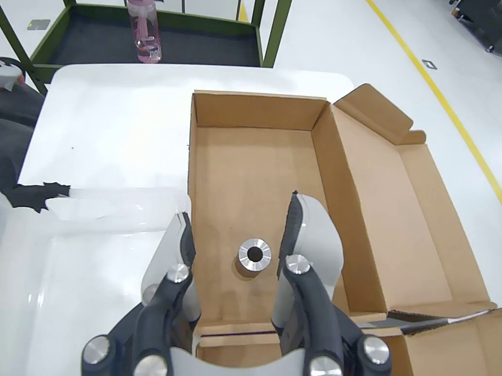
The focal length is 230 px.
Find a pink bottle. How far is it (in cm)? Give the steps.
Location: (145, 19)
Opposite edges: (130, 21), (157, 16)
Size in the image = √((157 - 130)² + (21 - 16)²) = 27 px
Real size ≈ 7.5 cm
Distance from the camera = focal length · real size / size in the image = 230 · 7.5 / 27 = 63.9 cm
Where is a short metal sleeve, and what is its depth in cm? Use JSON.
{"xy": [254, 258], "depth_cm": 27.2}
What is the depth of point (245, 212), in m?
0.34
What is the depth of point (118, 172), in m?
0.35
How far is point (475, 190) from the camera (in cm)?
129.8
